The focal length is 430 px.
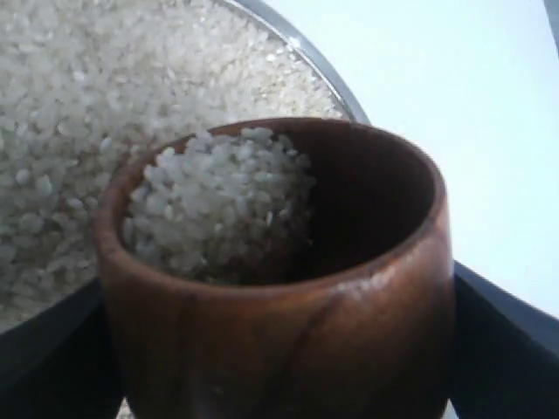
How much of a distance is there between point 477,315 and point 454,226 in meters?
0.20

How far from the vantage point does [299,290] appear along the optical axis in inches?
2.44

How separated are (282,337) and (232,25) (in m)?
0.13

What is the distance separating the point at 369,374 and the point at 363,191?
5.6 cm

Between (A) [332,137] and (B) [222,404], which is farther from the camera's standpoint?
(A) [332,137]

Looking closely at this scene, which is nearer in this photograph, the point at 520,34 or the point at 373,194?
the point at 373,194

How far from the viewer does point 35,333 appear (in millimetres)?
76

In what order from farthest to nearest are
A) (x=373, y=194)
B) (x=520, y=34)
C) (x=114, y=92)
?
(x=520, y=34)
(x=114, y=92)
(x=373, y=194)

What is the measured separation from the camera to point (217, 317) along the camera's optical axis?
6.2cm

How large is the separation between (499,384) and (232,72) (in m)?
0.13

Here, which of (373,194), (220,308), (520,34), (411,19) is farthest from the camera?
(520,34)

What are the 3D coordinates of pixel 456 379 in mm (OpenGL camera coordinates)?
(39, -42, -97)

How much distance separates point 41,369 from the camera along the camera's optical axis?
7.0 centimetres

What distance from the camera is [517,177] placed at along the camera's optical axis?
1.030 feet

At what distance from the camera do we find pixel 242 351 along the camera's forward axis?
0.06 meters

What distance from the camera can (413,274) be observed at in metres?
0.07

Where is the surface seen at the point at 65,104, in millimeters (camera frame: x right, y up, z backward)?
(-64, 26, -131)

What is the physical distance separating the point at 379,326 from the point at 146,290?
3.7 cm

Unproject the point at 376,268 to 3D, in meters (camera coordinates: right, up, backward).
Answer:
(0.015, -0.012, -0.066)

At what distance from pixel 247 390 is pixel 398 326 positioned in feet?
0.09

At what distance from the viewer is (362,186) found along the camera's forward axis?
0.12 m

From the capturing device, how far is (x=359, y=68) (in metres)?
0.24

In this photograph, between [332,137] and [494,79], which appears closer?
[332,137]
